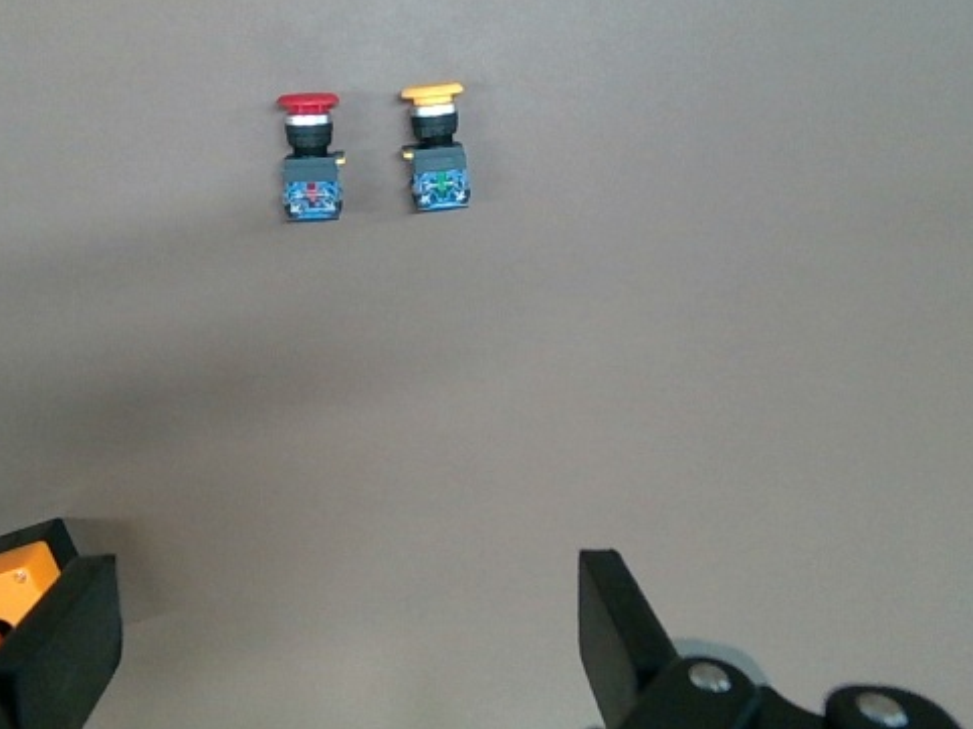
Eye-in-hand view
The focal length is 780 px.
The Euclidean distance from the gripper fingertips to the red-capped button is 35.5 cm.
